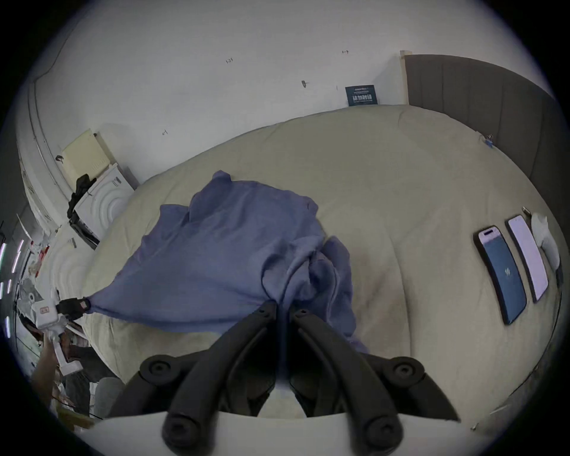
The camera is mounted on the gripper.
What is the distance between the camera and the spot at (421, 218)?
19.4 cm

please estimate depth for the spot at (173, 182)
66.3 cm

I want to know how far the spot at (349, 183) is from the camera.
28.7 cm

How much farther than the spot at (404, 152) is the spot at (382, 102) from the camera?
39.9 cm

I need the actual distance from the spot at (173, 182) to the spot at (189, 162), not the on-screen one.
25.7 cm

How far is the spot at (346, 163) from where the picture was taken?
33.0 cm

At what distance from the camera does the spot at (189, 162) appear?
84.9 cm

